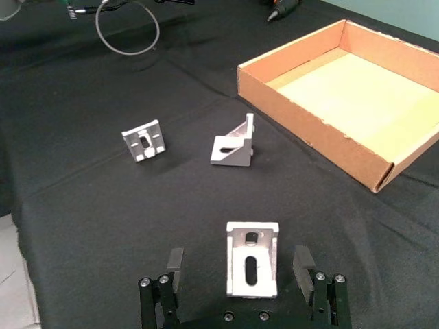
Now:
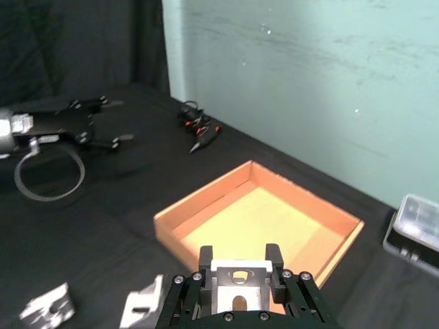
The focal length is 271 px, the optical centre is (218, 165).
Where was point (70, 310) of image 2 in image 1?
[162, 146]
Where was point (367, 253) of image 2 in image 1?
out of view
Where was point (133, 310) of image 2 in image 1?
[221, 150]
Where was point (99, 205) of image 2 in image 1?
[175, 67]
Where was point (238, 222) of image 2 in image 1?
[328, 83]
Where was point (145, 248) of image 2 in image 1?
[228, 103]
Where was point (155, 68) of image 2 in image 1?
out of view
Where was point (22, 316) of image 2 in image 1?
[123, 135]
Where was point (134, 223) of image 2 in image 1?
[213, 83]
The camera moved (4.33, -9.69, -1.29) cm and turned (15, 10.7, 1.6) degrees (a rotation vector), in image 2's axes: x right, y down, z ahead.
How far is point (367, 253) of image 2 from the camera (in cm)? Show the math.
Match in image 1: out of view, so can't triangulate
Depth by eye ≈ 37.4 cm
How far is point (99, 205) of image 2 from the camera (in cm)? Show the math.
Match in image 1: (175, 67)
Lens distortion: small
Without the rotation = (175, 67) rotated by (-15, -10.7, -1.6) degrees = (123, 141)
Parallax in y = 141 - 205 = -64 px
Pixels from centre = 141 - 165 = -24 px
Depth = (focal length * move down - pixels from centre * move ahead) / parallax = (271 * (-9.69) - (-24) * (-1.29)) / (-64) = (-2625.99 - 30.96) / (-64) = -2656.95 / (-64) = 41.5 cm
